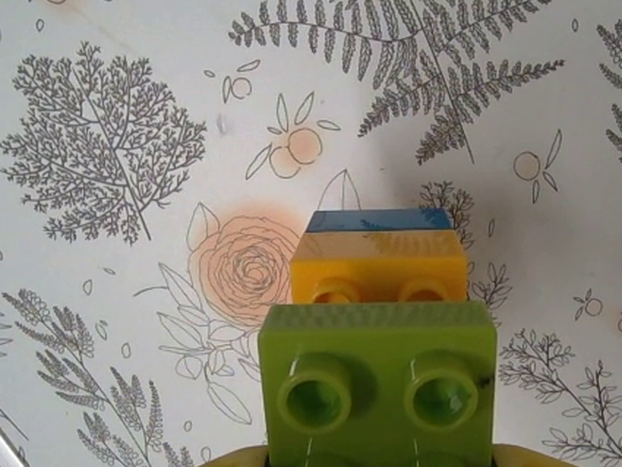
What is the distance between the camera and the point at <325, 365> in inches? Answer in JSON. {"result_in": 3.1}
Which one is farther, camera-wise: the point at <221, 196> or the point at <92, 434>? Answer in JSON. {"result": "point at <92, 434>"}
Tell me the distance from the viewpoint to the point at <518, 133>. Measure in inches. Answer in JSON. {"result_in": 6.5}
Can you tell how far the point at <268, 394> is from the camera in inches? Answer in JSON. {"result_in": 3.3}
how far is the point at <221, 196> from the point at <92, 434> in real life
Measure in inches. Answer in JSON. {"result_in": 4.0}
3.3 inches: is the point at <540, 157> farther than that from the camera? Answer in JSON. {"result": true}
